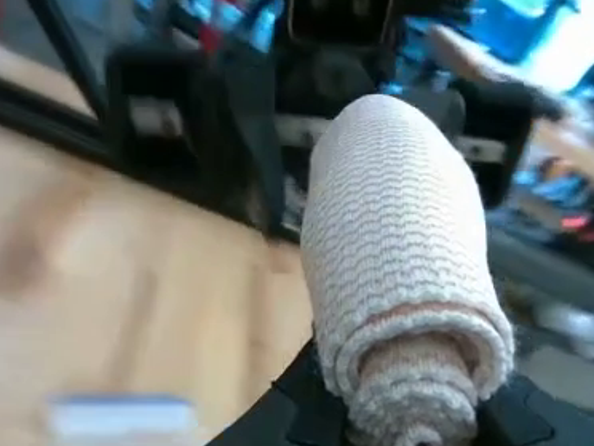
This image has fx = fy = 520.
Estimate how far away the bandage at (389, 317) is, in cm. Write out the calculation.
True span ≈ 3.0 cm
Opposite edges: (313, 330), (499, 300)
Apparent span = √((499 - 313)² + (330 - 300)²) = 188 px
Distance = focal length · true span / apparent span = 520 · 3.0 / 188 = 8.3 cm
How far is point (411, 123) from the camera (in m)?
0.111
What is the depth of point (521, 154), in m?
0.242
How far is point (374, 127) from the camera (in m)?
0.112
